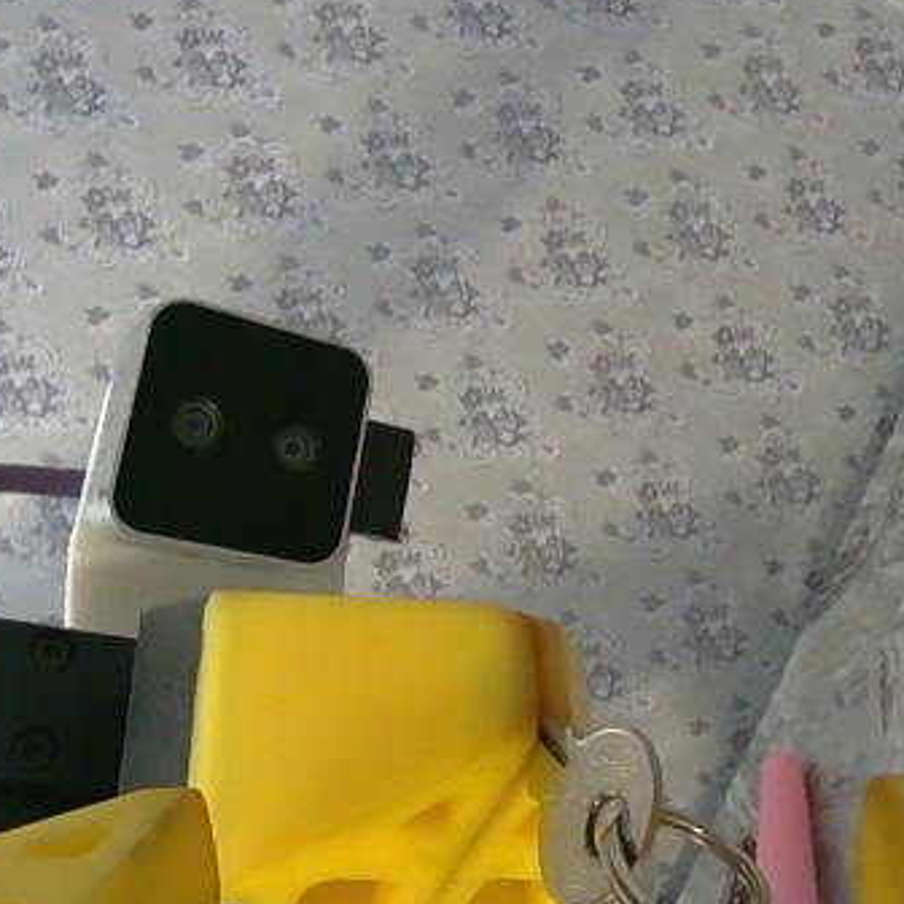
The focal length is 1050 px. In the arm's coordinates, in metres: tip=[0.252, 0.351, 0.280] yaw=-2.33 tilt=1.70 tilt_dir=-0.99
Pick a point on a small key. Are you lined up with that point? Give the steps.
Small key: at (614, 760)
Where the gripper would land if lowered vertically: (538, 833)
Gap right in the picture ≈ 0.012 m
Gap up in the picture ≈ -0.005 m (measured in the arm's xy plane; from this camera angle, the point appears above the landing spot)
Picture right, in the arm's axes = (cos(yaw), sin(yaw)) = (cos(-2.33), sin(-2.33)) = (-0.688, -0.725)
Picture up, in the arm's axes = (-sin(yaw), cos(yaw)) = (0.725, -0.688)
Move = gap right × picture right + gap up × picture up = 0.012 × (-0.688, -0.725) + (-0.005) × (0.725, -0.688) = (-0.012, -0.005) m
Target = tip + move = (0.252, 0.351) + (-0.012, -0.005) = (0.240, 0.346) m
Distance to move = √((-0.012)² + (-0.005)²) = 0.013 m
Lined up (within 0.02 m)? 0.013 < 0.02, so yes
